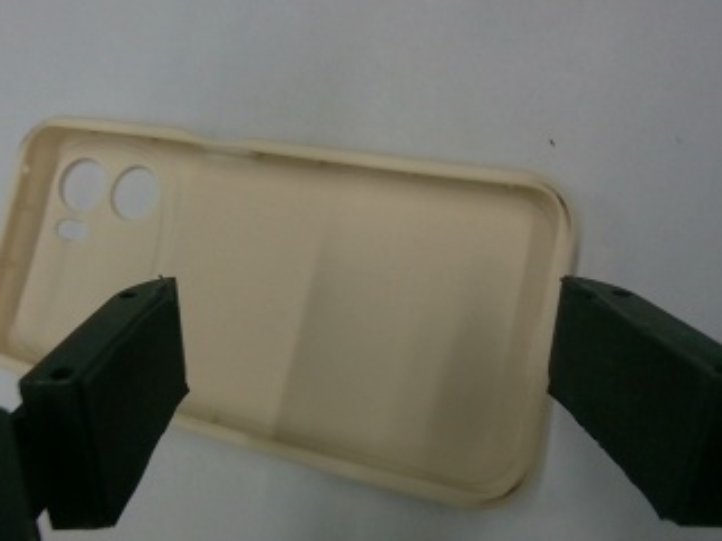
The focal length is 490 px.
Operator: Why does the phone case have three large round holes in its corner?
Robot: It actually has only two large round holes, along with one smaller oblong opening.
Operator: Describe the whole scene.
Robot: An empty phone case lies with its open side facing up on a pale, plain surface. Two gripper fingers reach in from the left and right sides of the view. A couple of tiny specks are visible on the surface.
Operator: Let me know the depth of the case seen at (280, 309). In cm, please. Roughly is fine. Leave out the unit.
Robot: 14
Operator: When you look at this picture and think about how far things are from the camera, which would you say is nearer, the point at (359, 287) or the point at (120, 111)?
Robot: point at (359, 287)
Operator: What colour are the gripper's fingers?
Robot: The gripper's fingers are black.
